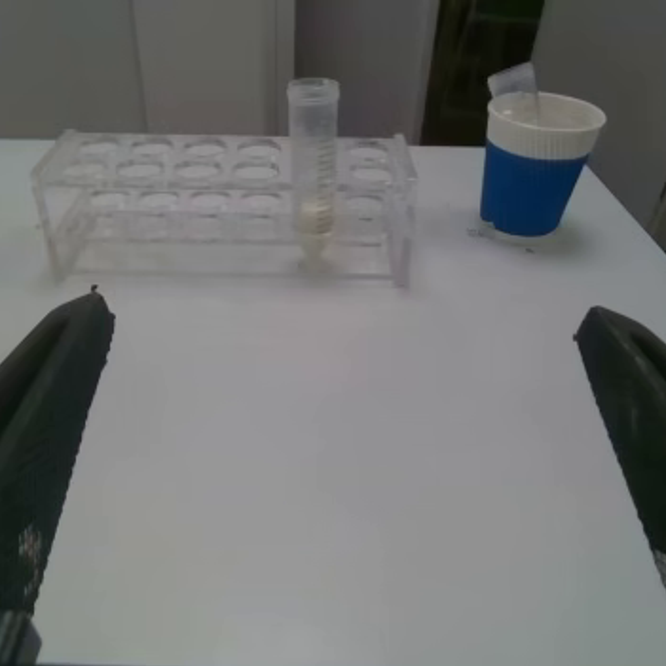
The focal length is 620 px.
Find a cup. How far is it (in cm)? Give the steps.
Position in the image: (545, 129)
Edges: (536, 237), (548, 94)
Span in the image = √((548 - 536)² + (237 - 94)²) = 144 px
True span ≈ 10.1 cm
Distance = focal length × true span / span in the image = 620 × 10.1 / 144 = 43.5 cm
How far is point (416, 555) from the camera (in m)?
0.260
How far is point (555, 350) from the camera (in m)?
0.365
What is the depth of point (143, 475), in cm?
29.1
